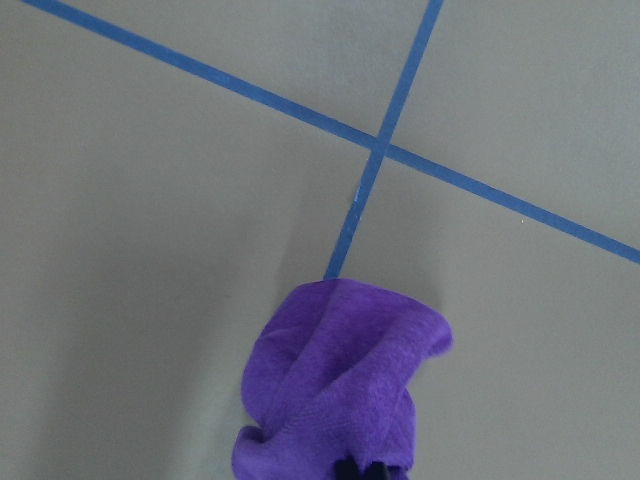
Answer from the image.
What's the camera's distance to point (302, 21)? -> 0.330m.
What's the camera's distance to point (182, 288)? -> 0.315m.
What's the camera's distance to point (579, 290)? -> 0.354m.
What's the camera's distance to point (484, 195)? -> 0.345m.
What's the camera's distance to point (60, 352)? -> 0.303m.
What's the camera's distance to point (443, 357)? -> 0.337m.
